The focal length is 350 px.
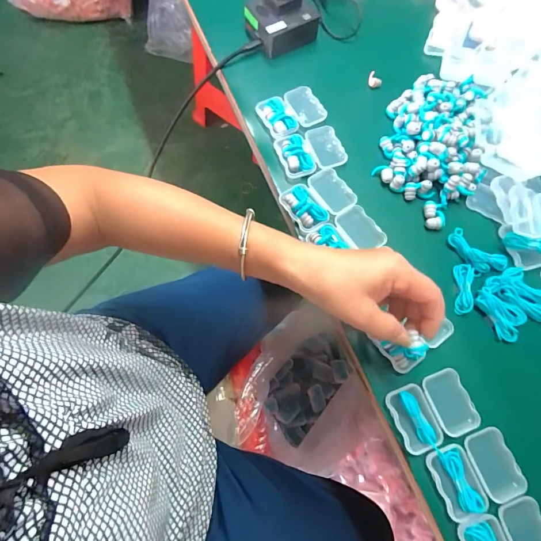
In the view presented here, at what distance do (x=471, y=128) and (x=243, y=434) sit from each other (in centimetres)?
52.0

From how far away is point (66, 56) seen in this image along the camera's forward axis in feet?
4.831

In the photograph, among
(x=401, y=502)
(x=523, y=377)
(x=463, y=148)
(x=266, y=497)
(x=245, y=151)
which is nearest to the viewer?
(x=523, y=377)

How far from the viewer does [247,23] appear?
46.0 centimetres

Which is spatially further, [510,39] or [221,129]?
[221,129]

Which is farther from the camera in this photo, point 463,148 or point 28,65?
point 28,65

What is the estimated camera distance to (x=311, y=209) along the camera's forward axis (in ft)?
1.245

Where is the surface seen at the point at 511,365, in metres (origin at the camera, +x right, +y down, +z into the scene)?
(0.248, 0.097, 0.359)

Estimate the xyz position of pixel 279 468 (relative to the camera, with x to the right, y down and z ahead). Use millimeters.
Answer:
(14, 285, 503)

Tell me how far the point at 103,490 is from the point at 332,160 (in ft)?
1.265

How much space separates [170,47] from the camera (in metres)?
1.452

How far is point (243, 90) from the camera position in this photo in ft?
1.536

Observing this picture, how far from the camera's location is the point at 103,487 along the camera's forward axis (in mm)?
255

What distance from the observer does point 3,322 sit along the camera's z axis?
250 millimetres

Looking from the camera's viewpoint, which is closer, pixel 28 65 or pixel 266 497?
pixel 266 497

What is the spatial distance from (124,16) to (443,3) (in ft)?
5.119

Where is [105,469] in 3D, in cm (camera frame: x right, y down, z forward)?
(-12.4, 15.0, 26.2)

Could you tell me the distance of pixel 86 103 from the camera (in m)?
1.376

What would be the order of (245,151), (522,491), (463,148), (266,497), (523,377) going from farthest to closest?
(245,151)
(266,497)
(463,148)
(523,377)
(522,491)

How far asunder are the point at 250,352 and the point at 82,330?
0.999 ft

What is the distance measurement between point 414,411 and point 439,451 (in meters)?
0.039

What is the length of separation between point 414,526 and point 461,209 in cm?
79.5

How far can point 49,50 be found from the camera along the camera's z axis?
1.472 metres
